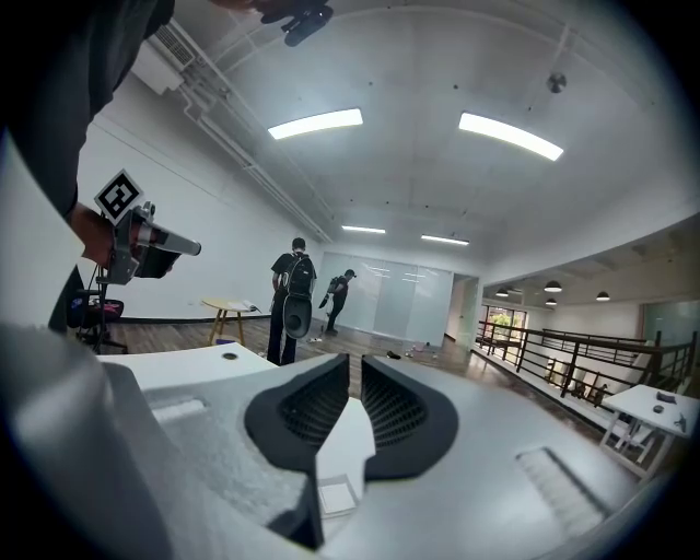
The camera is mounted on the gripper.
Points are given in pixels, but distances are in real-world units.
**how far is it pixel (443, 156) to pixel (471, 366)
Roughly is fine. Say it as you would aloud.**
three hundred ninety-seven centimetres

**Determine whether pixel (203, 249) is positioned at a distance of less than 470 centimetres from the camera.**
yes

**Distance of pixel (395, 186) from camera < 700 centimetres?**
yes

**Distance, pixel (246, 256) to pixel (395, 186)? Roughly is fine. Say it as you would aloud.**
three hundred forty-one centimetres

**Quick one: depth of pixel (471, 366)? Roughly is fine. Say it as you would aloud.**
two hundred seventy-seven centimetres

